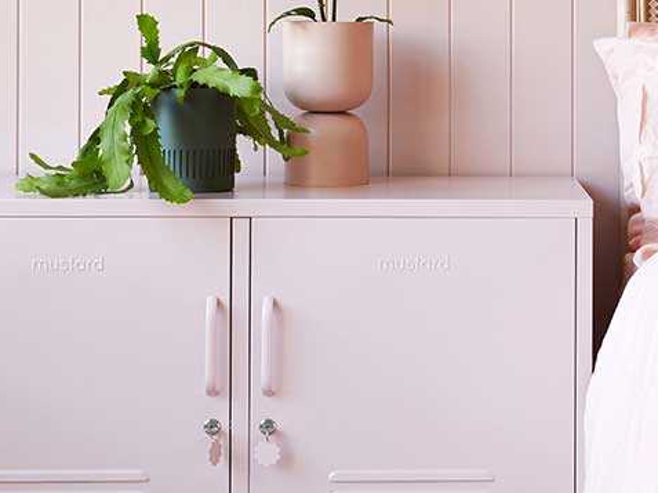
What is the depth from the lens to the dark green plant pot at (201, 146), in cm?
211.5
